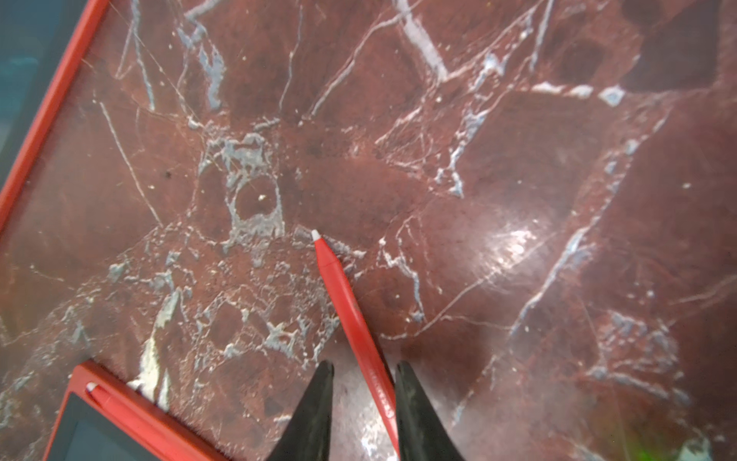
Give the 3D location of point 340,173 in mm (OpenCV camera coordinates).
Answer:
(-9, -20, 104)

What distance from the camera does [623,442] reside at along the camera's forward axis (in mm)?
94

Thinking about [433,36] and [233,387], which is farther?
[233,387]

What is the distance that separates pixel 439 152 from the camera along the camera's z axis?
97 millimetres

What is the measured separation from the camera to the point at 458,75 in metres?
0.094

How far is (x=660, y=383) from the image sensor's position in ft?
0.298

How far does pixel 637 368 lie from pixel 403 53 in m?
0.135

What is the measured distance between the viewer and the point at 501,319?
0.321 feet

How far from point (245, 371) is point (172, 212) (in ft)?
0.246

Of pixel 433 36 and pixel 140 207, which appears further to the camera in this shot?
pixel 140 207

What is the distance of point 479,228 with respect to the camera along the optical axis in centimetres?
9.7

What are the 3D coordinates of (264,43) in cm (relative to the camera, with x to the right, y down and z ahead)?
(-3.9, -6.9, 10.5)

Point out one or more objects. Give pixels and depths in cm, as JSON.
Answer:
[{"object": "loose red stylus", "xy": [342, 286], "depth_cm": 10.4}]

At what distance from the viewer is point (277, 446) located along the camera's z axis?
0.061 metres

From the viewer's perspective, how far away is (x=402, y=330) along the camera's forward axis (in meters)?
0.105

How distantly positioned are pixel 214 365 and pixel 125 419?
56 millimetres

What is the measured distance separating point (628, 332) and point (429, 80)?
110 mm
